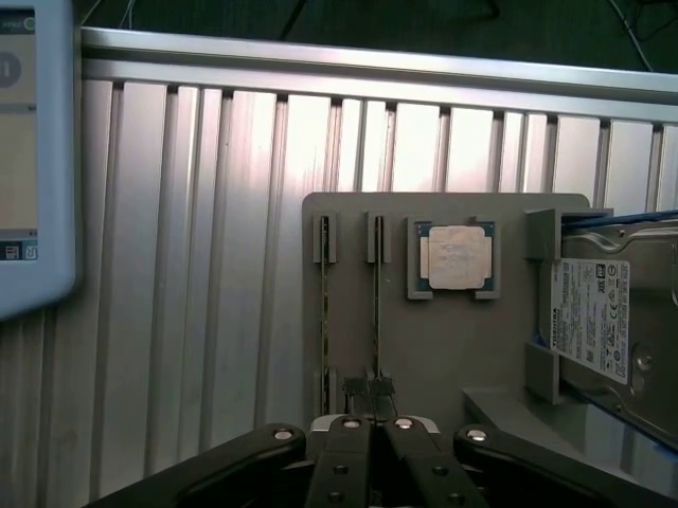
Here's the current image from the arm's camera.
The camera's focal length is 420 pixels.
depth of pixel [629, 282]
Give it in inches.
About 8.0in

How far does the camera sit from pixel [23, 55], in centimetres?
About 27.2cm

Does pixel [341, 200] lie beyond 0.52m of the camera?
Nope

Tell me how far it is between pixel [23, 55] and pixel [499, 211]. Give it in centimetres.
About 33.9cm

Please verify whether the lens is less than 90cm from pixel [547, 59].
Nope

